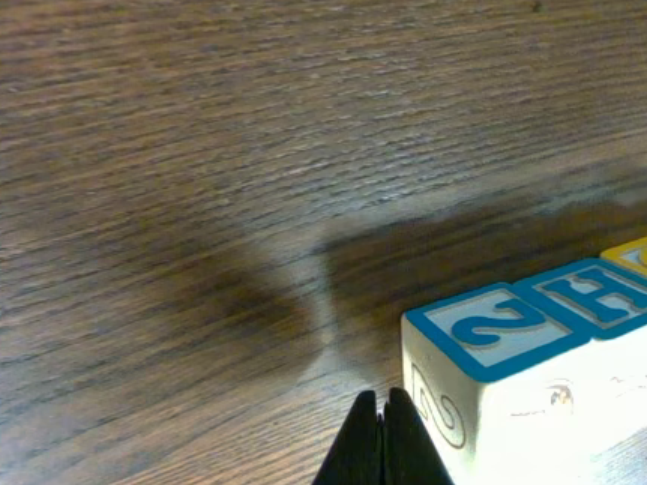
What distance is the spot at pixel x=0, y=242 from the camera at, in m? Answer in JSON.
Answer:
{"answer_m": 0.080}
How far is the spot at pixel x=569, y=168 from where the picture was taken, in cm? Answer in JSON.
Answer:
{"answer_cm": 11.4}
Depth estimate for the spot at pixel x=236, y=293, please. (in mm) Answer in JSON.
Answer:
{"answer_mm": 95}
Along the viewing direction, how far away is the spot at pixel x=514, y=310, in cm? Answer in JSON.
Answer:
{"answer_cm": 10.4}
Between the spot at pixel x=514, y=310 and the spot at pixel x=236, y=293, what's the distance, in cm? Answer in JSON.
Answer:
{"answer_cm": 6.0}
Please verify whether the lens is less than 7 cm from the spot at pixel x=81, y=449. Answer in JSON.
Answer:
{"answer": false}
